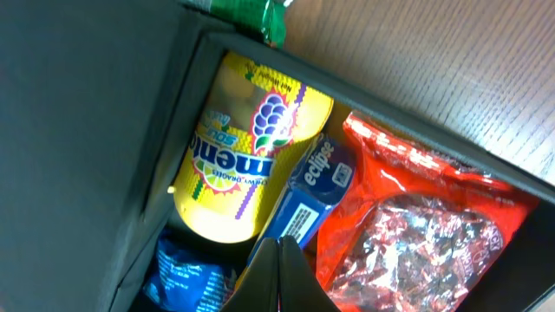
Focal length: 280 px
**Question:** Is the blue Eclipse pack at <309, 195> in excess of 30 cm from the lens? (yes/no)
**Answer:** No.

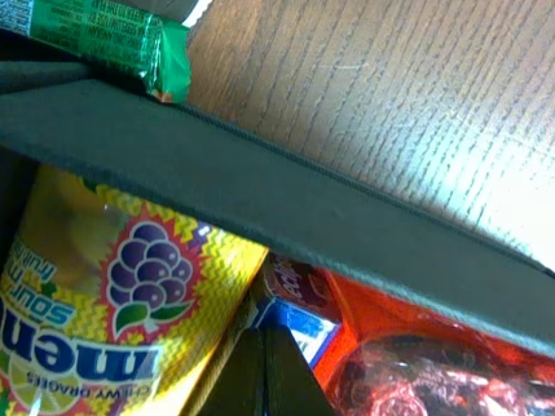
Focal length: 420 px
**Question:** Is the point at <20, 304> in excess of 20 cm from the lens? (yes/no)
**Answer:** No.

